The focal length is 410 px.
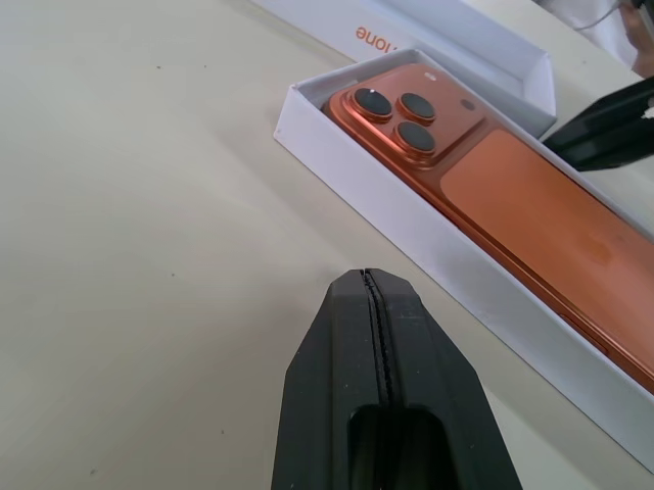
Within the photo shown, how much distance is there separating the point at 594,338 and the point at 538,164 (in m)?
0.075

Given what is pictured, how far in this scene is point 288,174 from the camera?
5.13 inches

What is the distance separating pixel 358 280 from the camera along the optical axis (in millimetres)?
86

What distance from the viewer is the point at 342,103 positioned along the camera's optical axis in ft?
0.414

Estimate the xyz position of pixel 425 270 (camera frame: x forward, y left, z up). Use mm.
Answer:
(123, -30, -7)

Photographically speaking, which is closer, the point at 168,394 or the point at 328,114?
the point at 168,394

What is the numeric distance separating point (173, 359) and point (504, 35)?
10.93 inches

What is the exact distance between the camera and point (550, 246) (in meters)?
0.123

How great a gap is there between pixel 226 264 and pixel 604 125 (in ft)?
0.583

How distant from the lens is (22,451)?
7.0cm

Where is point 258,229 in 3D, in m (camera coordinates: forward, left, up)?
(0.114, 0.020, 0.005)

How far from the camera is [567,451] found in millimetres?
106

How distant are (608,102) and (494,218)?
0.367ft

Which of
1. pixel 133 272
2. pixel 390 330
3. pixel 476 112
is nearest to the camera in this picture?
pixel 390 330

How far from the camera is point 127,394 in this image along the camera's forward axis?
0.262 ft

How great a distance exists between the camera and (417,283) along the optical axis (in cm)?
12.0

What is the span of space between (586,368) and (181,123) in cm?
13.8

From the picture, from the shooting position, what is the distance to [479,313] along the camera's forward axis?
120 mm

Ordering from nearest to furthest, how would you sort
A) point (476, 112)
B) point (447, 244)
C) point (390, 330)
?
point (390, 330) → point (447, 244) → point (476, 112)

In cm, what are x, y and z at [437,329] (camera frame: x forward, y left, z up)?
(7.2, -2.0, -1.5)

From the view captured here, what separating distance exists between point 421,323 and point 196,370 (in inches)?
1.92

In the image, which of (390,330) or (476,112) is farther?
(476,112)

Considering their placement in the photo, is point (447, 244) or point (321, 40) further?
point (321, 40)
